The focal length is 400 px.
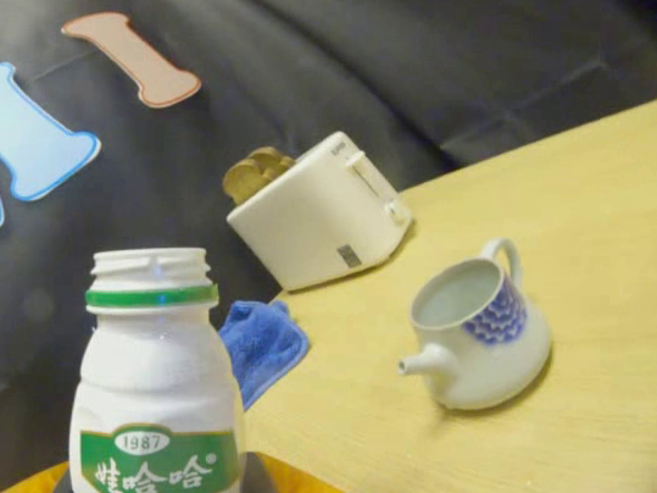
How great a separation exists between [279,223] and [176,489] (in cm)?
45.7

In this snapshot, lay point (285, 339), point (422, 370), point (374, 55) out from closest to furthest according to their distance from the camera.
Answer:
point (422, 370)
point (285, 339)
point (374, 55)

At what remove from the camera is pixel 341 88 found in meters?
0.75

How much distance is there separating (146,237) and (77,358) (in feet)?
0.75

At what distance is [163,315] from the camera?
0.317 feet

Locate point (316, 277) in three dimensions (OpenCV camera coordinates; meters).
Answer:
(-0.017, 0.050, 0.560)

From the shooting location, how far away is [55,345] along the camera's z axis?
409 mm

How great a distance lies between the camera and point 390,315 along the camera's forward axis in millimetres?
396

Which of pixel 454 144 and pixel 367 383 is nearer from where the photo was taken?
pixel 367 383

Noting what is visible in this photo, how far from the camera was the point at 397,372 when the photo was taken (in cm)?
30.6

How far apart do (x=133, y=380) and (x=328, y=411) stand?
9.94 inches

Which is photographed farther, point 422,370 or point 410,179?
point 410,179

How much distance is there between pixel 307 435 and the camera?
0.928 feet

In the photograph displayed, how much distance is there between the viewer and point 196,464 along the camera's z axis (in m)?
0.09

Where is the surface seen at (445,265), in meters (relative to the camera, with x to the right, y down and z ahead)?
(0.129, 0.018, 0.409)

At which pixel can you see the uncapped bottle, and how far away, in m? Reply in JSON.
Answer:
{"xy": [159, 446], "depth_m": 0.080}

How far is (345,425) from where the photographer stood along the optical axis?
0.901 ft

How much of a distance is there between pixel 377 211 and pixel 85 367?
424 millimetres
